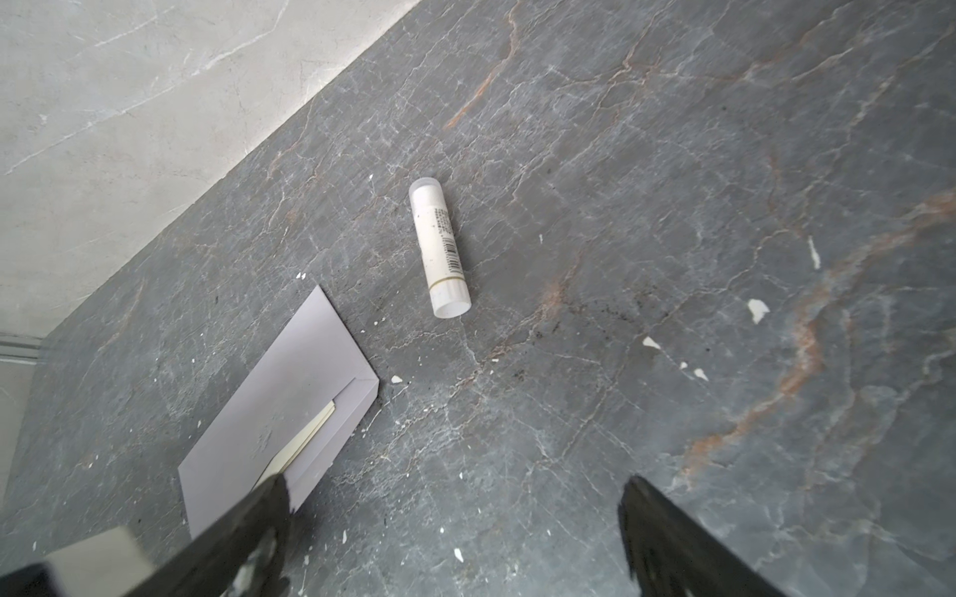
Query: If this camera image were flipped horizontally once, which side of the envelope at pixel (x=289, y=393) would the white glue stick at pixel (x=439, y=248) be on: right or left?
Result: left
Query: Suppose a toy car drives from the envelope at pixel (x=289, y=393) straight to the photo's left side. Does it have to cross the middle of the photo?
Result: no
